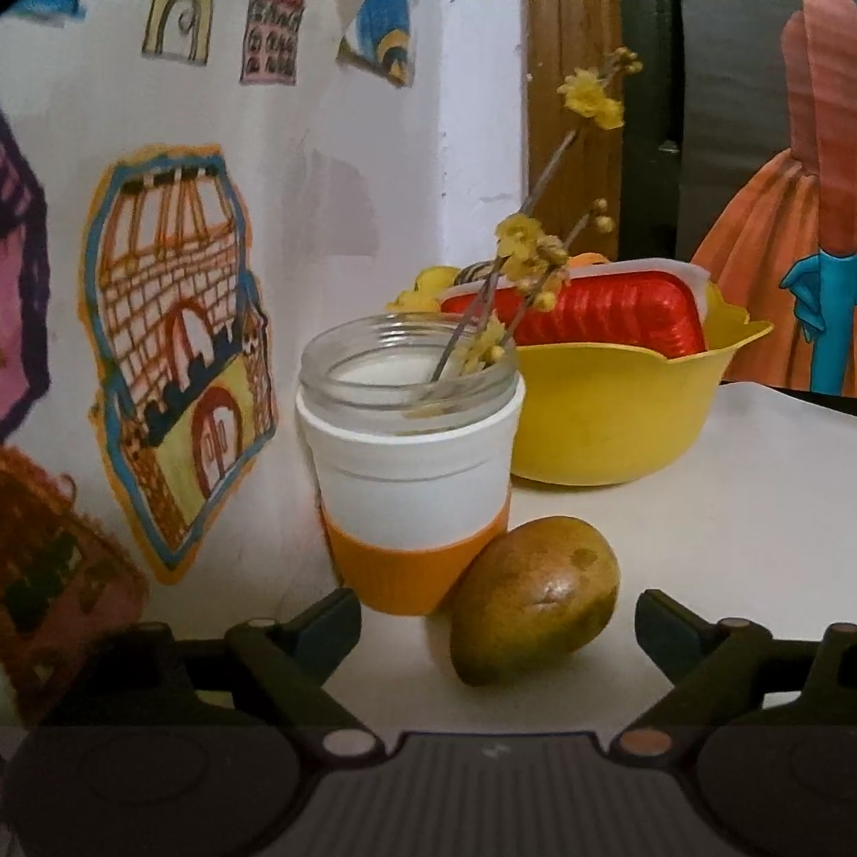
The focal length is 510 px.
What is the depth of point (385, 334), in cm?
19.0
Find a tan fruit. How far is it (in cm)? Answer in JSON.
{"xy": [535, 596], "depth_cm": 16.6}
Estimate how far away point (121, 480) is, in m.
0.08
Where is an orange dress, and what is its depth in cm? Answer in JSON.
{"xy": [817, 198], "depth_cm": 49.6}
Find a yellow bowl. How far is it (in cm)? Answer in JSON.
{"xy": [608, 414], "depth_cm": 22.6}
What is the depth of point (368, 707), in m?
0.17
